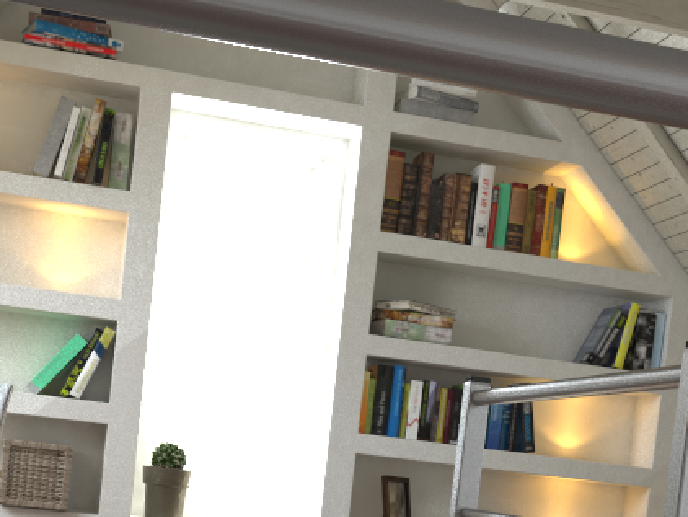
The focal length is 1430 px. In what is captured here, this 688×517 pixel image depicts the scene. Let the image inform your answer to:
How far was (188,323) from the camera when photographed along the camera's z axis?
496 cm

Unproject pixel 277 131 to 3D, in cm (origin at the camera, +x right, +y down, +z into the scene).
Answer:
(-21, -40, 494)

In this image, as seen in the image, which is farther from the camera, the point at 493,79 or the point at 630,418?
the point at 630,418

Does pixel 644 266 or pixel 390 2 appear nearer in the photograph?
pixel 390 2

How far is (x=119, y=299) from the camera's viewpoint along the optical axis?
4.57 metres

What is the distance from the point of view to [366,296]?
472 cm

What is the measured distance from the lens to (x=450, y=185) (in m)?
4.86

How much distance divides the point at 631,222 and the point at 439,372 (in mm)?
820

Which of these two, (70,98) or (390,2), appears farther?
(70,98)

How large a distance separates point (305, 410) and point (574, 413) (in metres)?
0.96

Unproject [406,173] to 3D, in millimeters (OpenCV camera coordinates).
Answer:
(206, -267, 4820)

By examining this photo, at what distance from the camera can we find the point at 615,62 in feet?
1.50

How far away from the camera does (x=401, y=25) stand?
45 centimetres

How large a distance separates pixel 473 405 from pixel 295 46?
65.9 inches

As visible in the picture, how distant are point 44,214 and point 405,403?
4.24ft

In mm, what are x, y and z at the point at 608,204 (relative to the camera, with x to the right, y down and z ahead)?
(890, -179, 4921)

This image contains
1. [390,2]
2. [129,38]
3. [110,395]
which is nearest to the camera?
[390,2]

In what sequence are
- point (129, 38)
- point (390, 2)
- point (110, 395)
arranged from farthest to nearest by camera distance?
point (129, 38)
point (110, 395)
point (390, 2)

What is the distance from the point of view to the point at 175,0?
0.43 meters

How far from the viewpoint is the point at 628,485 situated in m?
4.82

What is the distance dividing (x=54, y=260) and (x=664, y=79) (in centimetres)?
440

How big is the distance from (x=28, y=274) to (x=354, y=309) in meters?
1.04

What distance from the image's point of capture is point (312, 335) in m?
4.90
